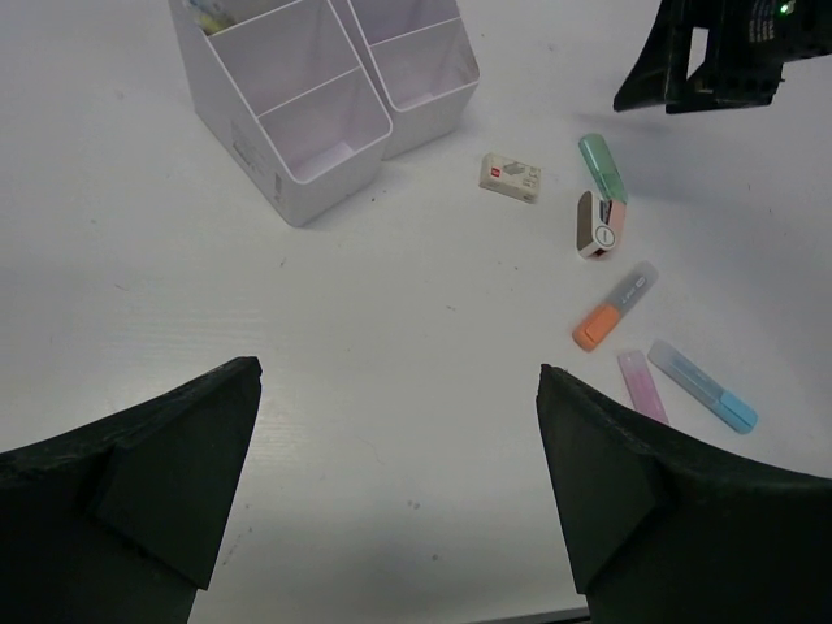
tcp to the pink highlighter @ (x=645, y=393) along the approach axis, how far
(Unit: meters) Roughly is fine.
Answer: ~0.16m
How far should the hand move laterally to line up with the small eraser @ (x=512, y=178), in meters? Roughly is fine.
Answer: Right 0.09m
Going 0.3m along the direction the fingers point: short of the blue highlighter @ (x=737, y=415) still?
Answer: No
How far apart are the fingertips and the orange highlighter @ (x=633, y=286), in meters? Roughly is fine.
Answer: ~0.39m
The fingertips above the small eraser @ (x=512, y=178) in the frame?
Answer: No
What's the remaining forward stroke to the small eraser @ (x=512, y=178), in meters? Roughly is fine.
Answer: ~0.32m
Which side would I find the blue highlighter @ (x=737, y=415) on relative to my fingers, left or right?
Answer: Right
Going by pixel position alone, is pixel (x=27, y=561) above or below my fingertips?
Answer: Below
